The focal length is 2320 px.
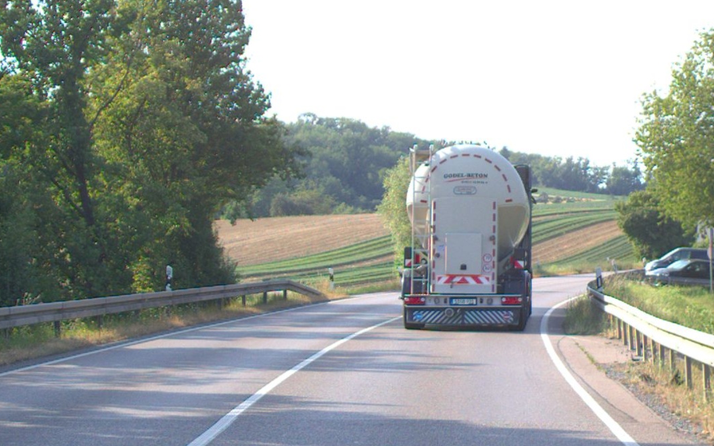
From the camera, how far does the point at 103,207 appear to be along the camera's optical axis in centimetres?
5978

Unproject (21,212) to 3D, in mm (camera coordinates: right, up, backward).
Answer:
(-7075, 213, -49113)

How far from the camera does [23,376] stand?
30137mm

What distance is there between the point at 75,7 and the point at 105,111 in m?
3.29

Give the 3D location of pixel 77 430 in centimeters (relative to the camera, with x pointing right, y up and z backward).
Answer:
(-256, -189, -2126)

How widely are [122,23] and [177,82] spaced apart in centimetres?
544

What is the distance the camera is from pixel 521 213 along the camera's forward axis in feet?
153

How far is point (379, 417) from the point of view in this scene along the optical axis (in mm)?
23419

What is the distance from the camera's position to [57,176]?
55.6 metres

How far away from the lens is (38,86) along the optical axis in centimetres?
5077

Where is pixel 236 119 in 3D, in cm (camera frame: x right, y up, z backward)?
(-356, 305, -6890)

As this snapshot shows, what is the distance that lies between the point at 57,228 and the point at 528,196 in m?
13.3

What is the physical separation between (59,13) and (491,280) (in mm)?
19124

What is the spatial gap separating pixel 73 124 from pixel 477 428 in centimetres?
3576

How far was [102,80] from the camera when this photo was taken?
2344 inches

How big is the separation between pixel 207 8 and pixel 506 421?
45.8 m

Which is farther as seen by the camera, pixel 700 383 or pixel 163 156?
pixel 163 156

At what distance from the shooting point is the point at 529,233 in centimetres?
4718

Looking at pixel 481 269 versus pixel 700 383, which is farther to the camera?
pixel 481 269

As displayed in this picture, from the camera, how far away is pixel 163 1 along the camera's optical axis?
2717 inches

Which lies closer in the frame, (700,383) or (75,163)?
(700,383)

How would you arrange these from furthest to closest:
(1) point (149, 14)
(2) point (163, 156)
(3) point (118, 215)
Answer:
(2) point (163, 156), (1) point (149, 14), (3) point (118, 215)

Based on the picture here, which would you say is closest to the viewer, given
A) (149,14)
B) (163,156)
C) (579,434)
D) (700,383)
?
(579,434)
